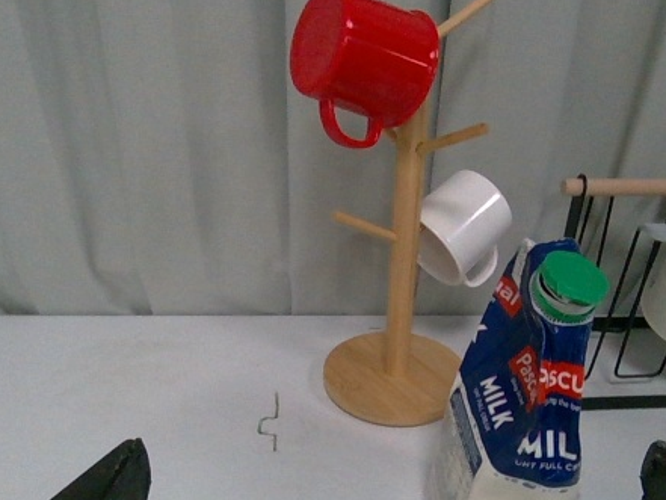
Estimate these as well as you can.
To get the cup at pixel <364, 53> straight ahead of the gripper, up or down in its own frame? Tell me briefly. Shift up.
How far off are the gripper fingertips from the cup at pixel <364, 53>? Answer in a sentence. From the fingertips, the distance to the cup at pixel <364, 53> comes to 0.303 metres.
